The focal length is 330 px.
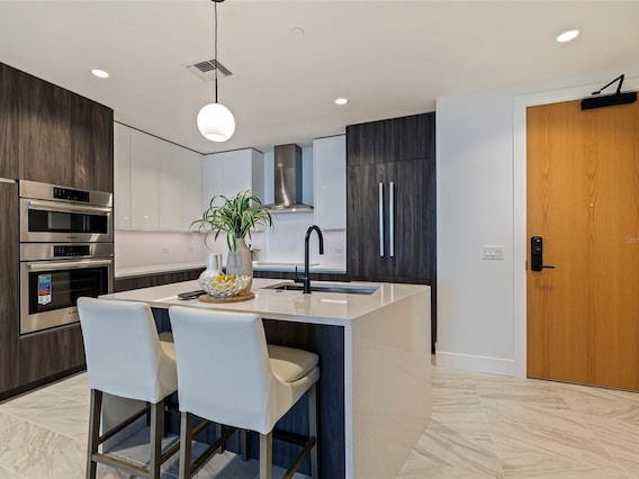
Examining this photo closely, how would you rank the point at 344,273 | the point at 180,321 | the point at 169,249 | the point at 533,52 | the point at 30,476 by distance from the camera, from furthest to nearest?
the point at 169,249
the point at 344,273
the point at 533,52
the point at 30,476
the point at 180,321

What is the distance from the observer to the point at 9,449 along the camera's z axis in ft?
6.00

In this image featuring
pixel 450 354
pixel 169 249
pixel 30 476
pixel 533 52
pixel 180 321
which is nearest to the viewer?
pixel 180 321

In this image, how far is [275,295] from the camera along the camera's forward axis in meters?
1.85

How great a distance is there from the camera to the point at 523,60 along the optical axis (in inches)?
98.2

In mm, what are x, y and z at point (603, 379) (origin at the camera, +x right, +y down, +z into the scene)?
(2278, 1128, 2740)

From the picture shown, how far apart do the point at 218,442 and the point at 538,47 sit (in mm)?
3124

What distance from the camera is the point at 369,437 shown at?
1.44m

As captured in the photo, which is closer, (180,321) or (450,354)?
(180,321)

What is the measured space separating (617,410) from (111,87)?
460 centimetres

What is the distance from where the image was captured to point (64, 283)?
2.75 metres

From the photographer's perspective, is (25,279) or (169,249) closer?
(25,279)

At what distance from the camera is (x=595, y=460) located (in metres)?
1.86

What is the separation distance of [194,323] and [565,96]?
3.33 meters

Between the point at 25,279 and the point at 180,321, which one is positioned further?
the point at 25,279

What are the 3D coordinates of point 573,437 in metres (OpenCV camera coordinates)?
(1.54, 1.21, 2.06)

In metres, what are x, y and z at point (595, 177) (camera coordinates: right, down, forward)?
(2.22, -0.50, 2.75)

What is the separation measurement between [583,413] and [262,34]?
10.9 feet

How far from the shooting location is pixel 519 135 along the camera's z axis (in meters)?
2.93

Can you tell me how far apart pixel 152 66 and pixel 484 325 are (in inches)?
138

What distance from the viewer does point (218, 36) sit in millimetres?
2084

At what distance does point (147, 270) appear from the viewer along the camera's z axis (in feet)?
11.9

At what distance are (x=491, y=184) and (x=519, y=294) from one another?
0.99 meters
